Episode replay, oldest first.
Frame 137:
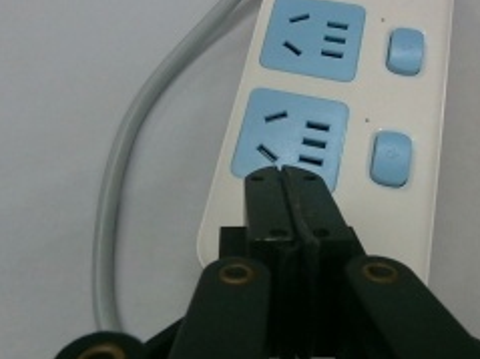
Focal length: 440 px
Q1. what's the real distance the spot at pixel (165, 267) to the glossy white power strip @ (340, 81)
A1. I'd say 9.2 centimeters.

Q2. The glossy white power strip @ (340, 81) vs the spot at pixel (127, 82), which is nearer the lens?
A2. The closer one is the glossy white power strip @ (340, 81).

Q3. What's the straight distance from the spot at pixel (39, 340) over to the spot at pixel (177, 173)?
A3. ~7.8 centimeters

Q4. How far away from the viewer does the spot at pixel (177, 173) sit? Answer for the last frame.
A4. About 17.5 centimeters.

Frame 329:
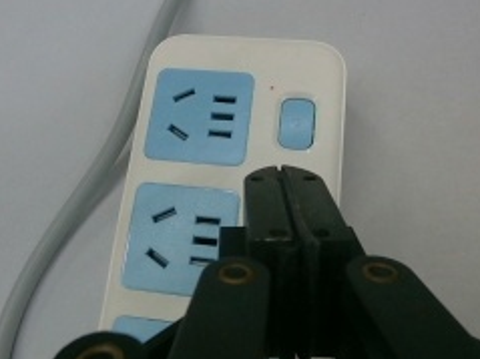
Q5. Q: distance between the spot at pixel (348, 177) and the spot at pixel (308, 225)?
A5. Roughly 9.2 centimeters in a straight line.

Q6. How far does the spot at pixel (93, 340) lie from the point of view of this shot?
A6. Estimated at 6.1 centimeters.

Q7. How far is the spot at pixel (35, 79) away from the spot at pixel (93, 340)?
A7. It's about 16.7 centimeters.

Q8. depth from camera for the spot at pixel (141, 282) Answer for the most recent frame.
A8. It's about 13.6 centimeters away.

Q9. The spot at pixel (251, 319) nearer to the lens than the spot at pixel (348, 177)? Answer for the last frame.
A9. yep

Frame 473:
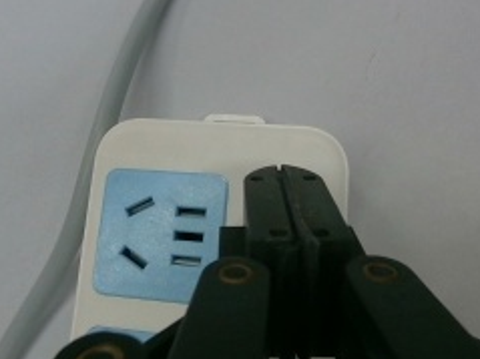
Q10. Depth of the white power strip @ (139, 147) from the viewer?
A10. The white power strip @ (139, 147) sits about 12.5 centimeters away.

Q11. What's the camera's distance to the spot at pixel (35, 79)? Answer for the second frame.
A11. I'd estimate 19.6 centimeters.

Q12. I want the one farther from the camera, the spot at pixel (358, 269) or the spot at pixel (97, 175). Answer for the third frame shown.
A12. I think the spot at pixel (97, 175).

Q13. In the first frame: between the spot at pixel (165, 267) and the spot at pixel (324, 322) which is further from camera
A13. The spot at pixel (165, 267) is further.

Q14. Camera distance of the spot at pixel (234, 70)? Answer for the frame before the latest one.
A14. About 15.5 centimeters.

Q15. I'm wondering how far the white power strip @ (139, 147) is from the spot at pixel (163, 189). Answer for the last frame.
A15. About 1.5 centimeters, straight-line.

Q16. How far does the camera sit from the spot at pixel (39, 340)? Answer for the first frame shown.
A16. Looks like 15.6 centimeters.

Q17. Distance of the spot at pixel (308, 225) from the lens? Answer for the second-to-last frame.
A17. It's about 8.4 centimeters away.

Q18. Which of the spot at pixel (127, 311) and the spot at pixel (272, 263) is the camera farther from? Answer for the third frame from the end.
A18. It would be the spot at pixel (127, 311).

